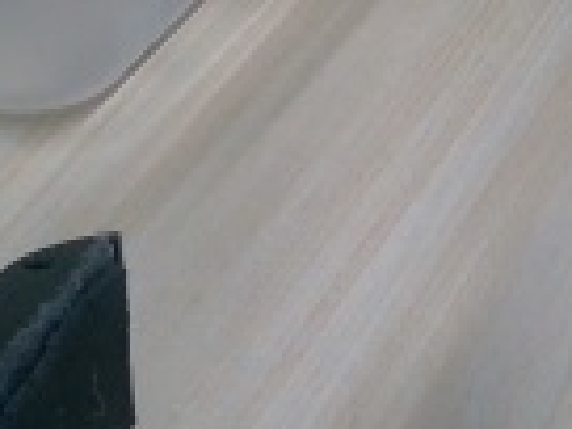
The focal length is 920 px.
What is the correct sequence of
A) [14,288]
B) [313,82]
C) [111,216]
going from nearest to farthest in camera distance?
1. [14,288]
2. [111,216]
3. [313,82]

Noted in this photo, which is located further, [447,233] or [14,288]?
[447,233]

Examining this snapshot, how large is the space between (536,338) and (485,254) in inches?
0.76

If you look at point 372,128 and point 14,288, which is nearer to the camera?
point 14,288

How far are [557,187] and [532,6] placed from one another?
5.1cm

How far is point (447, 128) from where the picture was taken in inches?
7.50

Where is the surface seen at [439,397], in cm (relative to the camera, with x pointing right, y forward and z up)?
(2.7, 15.9, -3.2)

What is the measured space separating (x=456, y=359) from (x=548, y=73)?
7.4 centimetres

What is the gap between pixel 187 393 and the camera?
157 millimetres

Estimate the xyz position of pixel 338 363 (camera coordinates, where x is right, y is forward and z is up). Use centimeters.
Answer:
(1.0, 16.1, -2.7)

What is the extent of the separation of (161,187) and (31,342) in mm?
105

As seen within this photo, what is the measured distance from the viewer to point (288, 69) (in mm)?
197

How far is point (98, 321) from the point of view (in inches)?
3.43

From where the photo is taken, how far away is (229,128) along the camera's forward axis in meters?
0.19

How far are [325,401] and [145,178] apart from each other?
56 mm

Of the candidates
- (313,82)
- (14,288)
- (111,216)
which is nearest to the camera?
(14,288)

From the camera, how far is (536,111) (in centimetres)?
19.5

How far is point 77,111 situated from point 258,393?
0.07 metres

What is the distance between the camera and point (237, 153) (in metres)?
0.18

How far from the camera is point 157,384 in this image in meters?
0.16

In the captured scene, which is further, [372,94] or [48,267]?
[372,94]

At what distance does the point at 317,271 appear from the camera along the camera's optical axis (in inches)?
6.73

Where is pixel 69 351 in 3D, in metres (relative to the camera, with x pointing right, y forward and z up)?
(-0.018, 0.080, -0.012)
